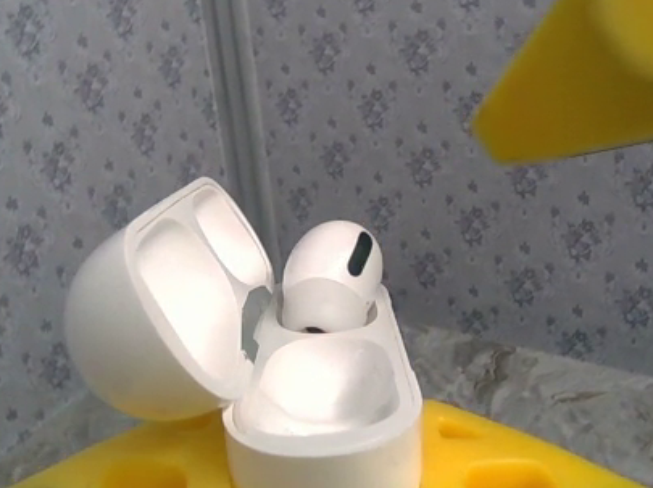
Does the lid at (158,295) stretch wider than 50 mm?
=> no
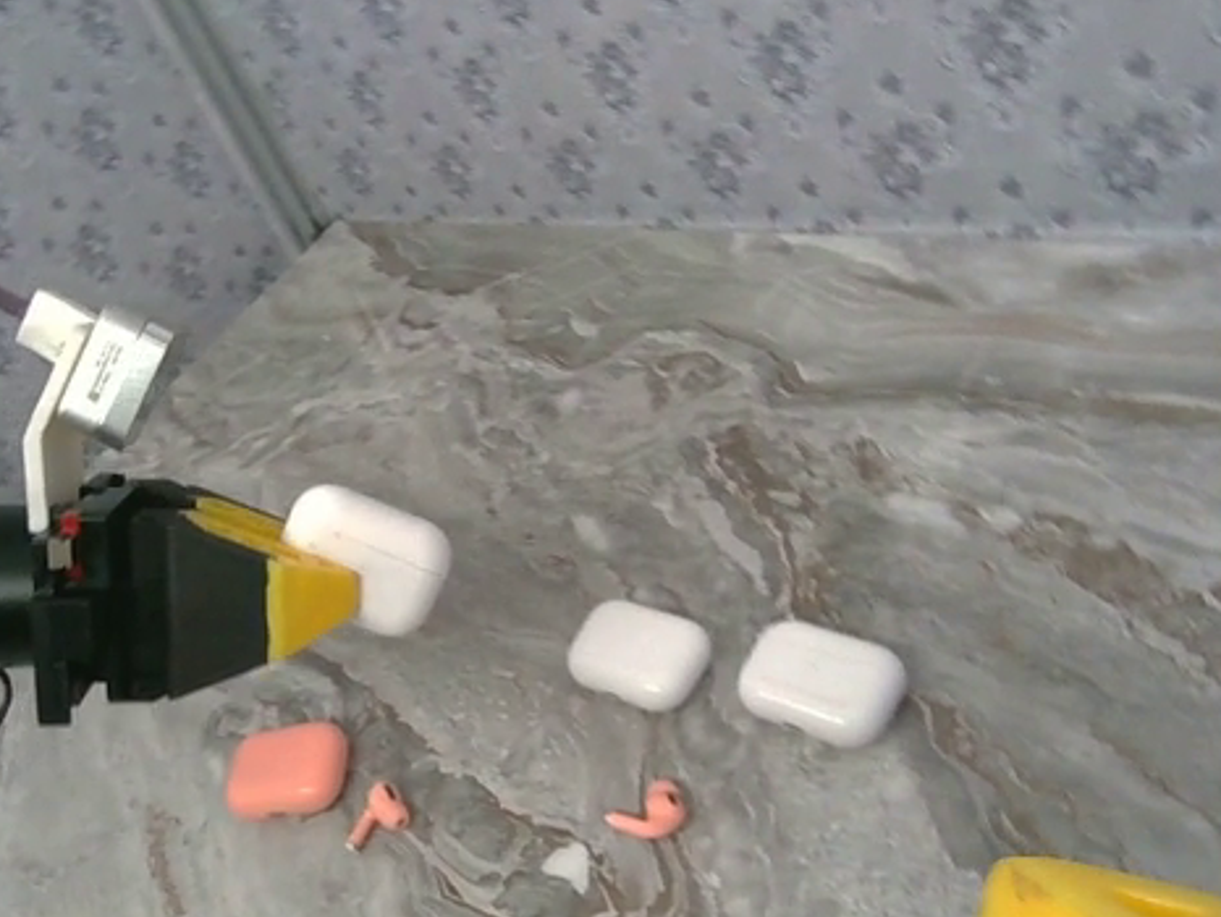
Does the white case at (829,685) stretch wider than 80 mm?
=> no
